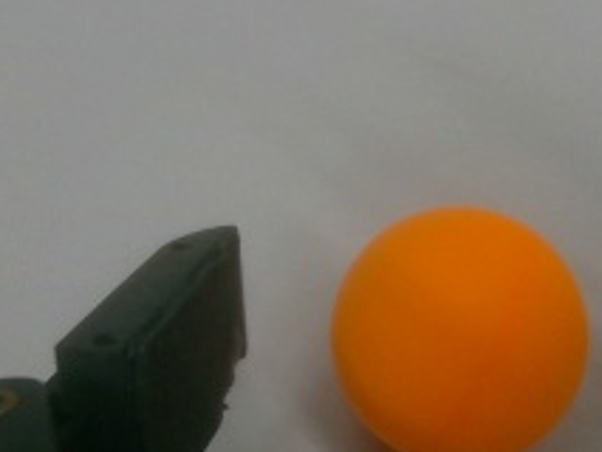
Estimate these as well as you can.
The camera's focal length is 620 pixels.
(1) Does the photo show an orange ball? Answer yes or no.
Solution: yes
